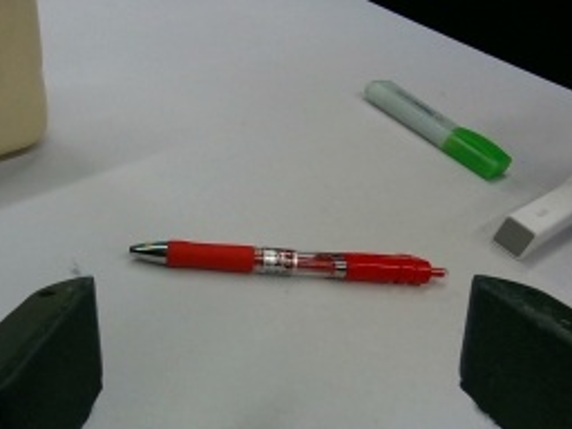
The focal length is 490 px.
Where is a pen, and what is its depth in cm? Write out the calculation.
Position in the image: (398, 269)
Edge pixels: (130, 251), (444, 272)
Apparent size = √((444 − 130)² + (272 − 251)²) = 315 px
True size ≈ 14.9 cm
Distance = focal length × true size / apparent size = 490 × 14.9 / 315 = 23.2 cm
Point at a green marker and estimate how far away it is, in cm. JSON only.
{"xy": [465, 146], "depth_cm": 32.6}
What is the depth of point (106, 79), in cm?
33.2
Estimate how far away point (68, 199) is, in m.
0.235
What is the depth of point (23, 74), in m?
0.225
